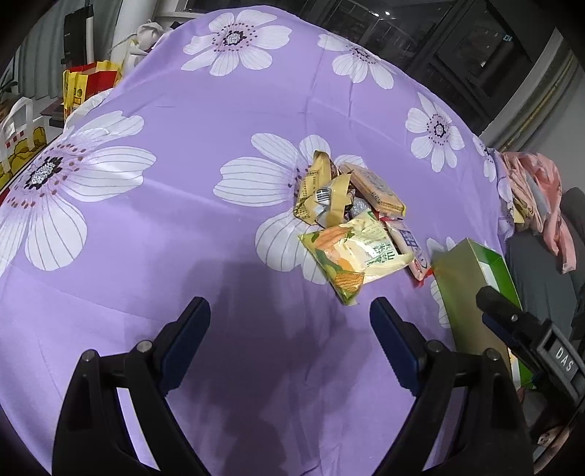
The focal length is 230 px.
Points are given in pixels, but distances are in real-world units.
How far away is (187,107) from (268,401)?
34.2 centimetres

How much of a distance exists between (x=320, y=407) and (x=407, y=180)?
0.422 meters

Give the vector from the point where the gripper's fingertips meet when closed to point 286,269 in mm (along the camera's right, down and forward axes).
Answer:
(-6, -12, 47)

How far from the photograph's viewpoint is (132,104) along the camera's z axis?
206 millimetres

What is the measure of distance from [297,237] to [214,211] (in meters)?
0.077

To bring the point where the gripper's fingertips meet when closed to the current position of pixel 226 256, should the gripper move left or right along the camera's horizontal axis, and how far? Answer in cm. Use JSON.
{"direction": "left", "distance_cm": 4.9}

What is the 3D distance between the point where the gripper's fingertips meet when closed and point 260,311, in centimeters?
3.2

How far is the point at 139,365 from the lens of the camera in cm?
5.4

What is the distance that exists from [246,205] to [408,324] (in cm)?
16.1

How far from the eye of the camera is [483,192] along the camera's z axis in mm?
523

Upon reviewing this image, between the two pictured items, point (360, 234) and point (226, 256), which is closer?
point (226, 256)

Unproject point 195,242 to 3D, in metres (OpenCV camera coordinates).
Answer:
(-0.072, 0.002, 0.155)

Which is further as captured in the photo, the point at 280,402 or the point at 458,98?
the point at 458,98

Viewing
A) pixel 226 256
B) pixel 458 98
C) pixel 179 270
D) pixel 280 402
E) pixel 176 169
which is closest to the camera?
pixel 280 402

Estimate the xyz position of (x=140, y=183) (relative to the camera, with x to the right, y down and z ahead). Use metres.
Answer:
(-0.132, -0.049, 0.157)

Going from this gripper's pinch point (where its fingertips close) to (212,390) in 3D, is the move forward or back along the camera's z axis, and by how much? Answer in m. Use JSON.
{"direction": "back", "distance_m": 0.027}

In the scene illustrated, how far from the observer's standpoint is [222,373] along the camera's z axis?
0.113 m

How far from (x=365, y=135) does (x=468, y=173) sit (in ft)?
1.304

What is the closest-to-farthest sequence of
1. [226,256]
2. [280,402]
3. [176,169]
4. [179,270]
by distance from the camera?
[280,402], [179,270], [226,256], [176,169]

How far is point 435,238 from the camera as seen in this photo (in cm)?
32.6

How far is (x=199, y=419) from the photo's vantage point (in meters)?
0.089

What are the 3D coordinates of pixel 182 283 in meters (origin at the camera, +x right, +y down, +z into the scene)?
(-0.073, 0.029, 0.134)

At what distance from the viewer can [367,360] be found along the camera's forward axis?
0.157m

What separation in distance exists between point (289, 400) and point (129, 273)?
133mm

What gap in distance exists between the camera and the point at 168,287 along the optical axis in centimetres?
12.8

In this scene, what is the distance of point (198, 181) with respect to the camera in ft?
0.617
